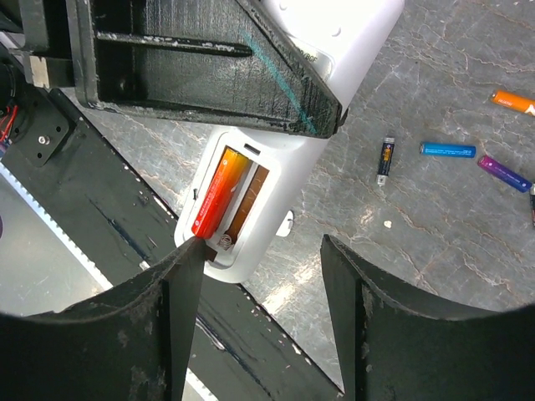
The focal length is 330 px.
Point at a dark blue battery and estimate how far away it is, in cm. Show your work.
Pixel: (428, 148)
Endpoints: (420, 148), (475, 152)
Apparent span = sqrt((475 - 420)**2 + (152 - 148)**2) = 55 px
Real span ~ 4.3 cm
Depth = focal length * real span / apparent span = 330 * 4.3 / 55 = 25.8 cm
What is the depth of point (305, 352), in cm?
33.6
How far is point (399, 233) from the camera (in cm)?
30.0
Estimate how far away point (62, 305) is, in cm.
39.2
